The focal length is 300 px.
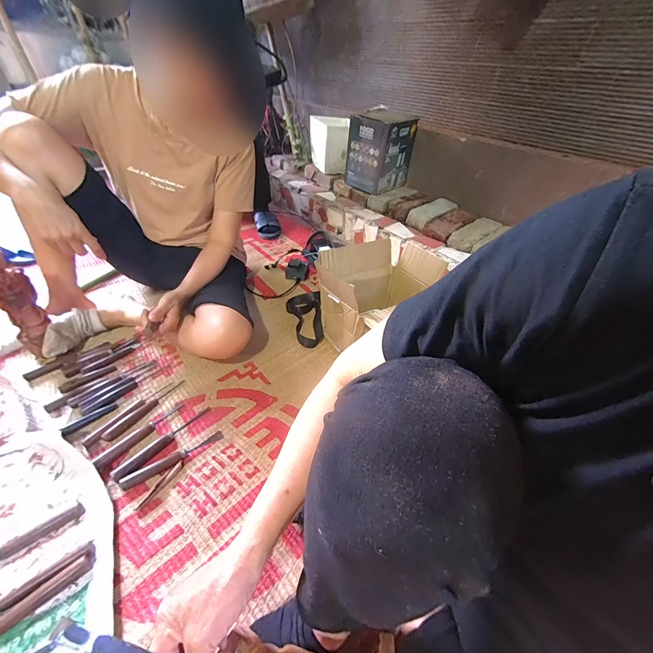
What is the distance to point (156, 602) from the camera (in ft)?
1.349

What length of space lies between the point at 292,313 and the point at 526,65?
1.016m

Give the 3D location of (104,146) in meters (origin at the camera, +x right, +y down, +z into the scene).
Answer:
(-0.496, -0.401, 0.673)

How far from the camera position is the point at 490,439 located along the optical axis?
134 mm

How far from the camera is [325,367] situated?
0.734 m

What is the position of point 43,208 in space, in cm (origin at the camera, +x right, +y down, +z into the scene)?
(-52.2, -21.8, 55.6)

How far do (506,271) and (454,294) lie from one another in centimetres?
3.5

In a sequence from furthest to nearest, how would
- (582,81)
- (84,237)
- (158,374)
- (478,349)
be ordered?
1. (582,81)
2. (158,374)
3. (84,237)
4. (478,349)

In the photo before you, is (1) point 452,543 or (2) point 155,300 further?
(2) point 155,300

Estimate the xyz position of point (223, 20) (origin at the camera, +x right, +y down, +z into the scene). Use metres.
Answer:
(-0.340, -1.010, 0.996)

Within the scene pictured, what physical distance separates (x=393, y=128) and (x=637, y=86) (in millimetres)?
629

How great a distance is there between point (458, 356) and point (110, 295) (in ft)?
3.330

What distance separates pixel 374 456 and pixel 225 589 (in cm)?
23.9

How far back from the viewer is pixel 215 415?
627mm

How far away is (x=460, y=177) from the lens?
43.19 inches

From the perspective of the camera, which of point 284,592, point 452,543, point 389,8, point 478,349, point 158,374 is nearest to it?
point 452,543

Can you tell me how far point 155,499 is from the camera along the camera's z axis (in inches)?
19.86

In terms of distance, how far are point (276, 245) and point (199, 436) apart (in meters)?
0.803

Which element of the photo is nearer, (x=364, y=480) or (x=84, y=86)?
(x=364, y=480)

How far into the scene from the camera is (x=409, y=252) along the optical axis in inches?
30.60

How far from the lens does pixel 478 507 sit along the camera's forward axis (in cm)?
12.7

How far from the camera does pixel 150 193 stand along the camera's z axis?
730 millimetres

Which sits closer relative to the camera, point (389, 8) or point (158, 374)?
point (158, 374)
